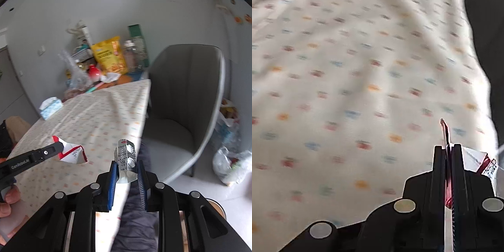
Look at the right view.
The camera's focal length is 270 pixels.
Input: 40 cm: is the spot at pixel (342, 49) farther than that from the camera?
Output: no
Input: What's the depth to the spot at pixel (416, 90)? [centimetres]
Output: Its depth is about 23.8 cm.
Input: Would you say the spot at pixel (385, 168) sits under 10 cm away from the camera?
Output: no
